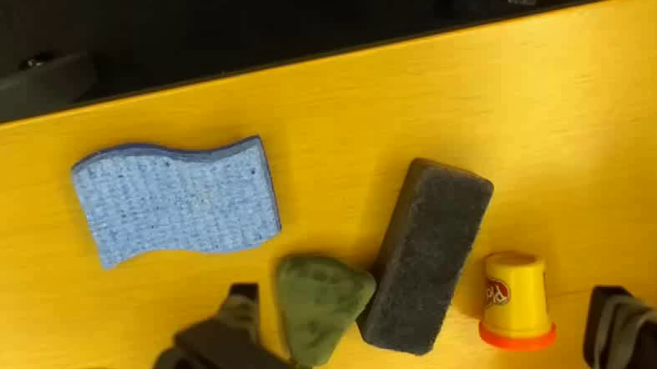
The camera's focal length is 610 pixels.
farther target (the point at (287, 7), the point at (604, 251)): The point at (287, 7).
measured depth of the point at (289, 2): 121.6 cm.
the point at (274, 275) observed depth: 40.8 cm.
